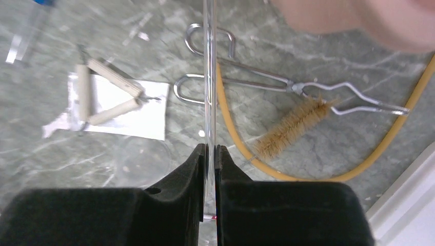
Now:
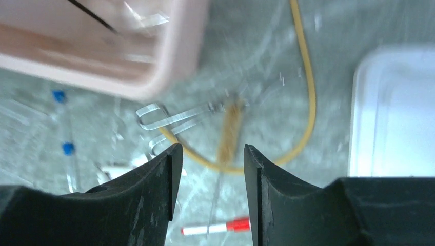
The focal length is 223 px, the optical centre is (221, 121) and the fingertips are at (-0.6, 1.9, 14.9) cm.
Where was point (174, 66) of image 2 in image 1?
out of view
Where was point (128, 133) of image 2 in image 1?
[160, 39]
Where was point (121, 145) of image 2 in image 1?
[138, 47]
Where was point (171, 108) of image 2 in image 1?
[241, 46]
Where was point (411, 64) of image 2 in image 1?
out of view
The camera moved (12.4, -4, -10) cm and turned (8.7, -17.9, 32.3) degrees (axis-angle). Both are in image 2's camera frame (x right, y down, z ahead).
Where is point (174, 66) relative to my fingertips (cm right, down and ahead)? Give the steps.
Same point in image 1: out of view, so can't triangulate
Estimated depth ≈ 16.7 cm
Right of the camera = (x − centre x) × depth ÷ focal length = (174 − 221) × 16.7 ÷ 223 = -3.5 cm
Down from the camera = (y − centre y) × depth ÷ focal length = (66 − 121) × 16.7 ÷ 223 = -4.1 cm
Offset = (right, down, depth) − fingertips = (-3.5, -4.1, 16.7) − (-0.6, 1.9, 14.9) = (-2.9, -6.0, 1.8) cm
Is that point where the fingertips would close? no
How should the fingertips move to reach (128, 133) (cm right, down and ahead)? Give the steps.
Same point in image 1: (160, 39)
Lens distortion: small
Without the rotation = (160, 39) rotated by (-8.7, 17.9, -32.3) degrees = (206, 100)
Shift in x = 206 − 128 = 78 px
Pixels from centre = 206 − 221 = -15 px
Depth = (focal length × move right − pixels from centre × move ahead) ÷ shift = (223 × 12.4 − (-15) × (-10)) ÷ 78 = (2765.2 − 150) ÷ 78 = 2615.2 ÷ 78 = 33.5 cm
Right of the camera = (x − centre x) × depth ÷ focal length = (128 − 221) × 33.5 ÷ 223 = -14.0 cm
Down from the camera = (y − centre y) × depth ÷ focal length = (133 − 121) × 33.5 ÷ 223 = 1.8 cm
Offset = (right, down, depth) − fingertips = (-14.0, 1.8, 33.5) − (-0.6, 1.9, 14.9) = (-13.4, -0.1, 18.6) cm
Is that point where the fingertips would close? no
